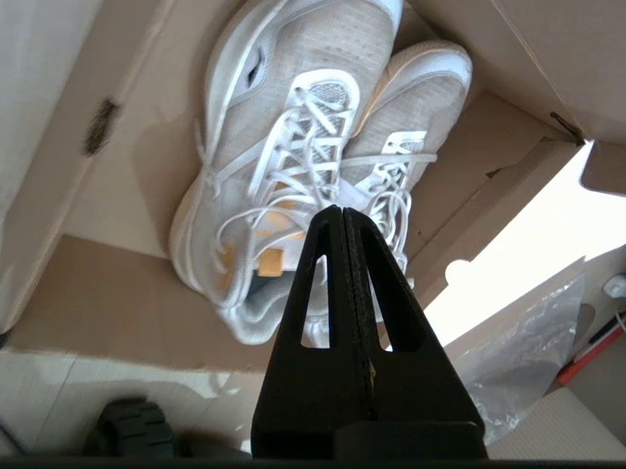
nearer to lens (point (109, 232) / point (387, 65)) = Point (387, 65).
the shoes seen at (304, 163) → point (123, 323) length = 18.7 centimeters.
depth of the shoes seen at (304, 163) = 27.0 centimeters.
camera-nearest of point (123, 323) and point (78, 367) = Point (123, 323).
